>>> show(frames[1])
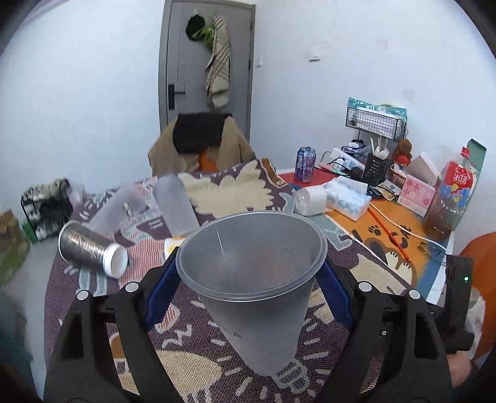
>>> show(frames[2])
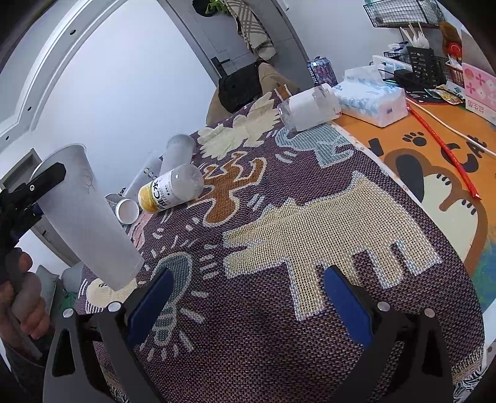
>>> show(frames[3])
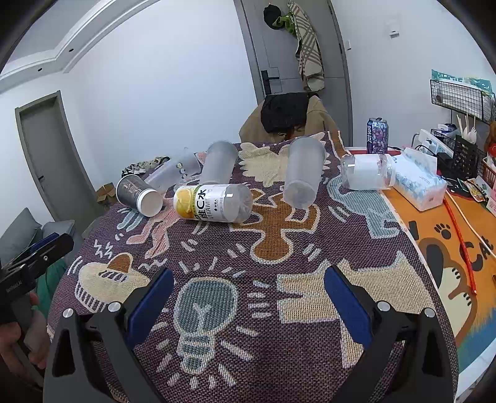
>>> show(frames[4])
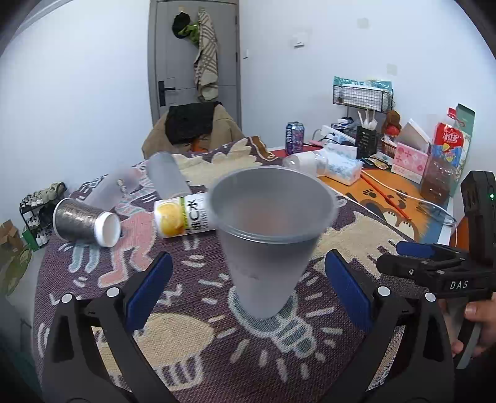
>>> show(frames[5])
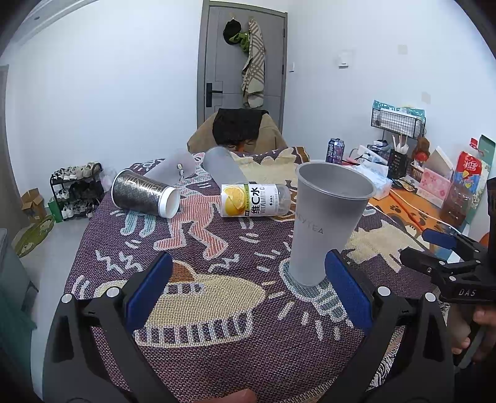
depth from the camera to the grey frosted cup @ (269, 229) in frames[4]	6.8 inches.
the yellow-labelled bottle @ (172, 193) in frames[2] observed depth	11.5 inches.
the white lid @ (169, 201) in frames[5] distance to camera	13.3 inches.
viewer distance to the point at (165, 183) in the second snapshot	11.5 inches.
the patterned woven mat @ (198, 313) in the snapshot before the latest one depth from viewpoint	7.5 inches.
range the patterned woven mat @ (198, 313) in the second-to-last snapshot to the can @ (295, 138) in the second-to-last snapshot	22.5 inches.
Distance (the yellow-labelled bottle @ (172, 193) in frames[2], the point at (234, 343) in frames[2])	9.5 inches.
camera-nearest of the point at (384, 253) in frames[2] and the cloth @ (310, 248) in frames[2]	The point at (384, 253) in frames[2].
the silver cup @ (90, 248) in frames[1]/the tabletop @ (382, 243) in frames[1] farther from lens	The tabletop.
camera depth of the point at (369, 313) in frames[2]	2.4 inches.
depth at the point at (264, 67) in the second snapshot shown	29.0 inches.
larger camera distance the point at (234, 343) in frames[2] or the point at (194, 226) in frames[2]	The point at (194, 226) in frames[2].
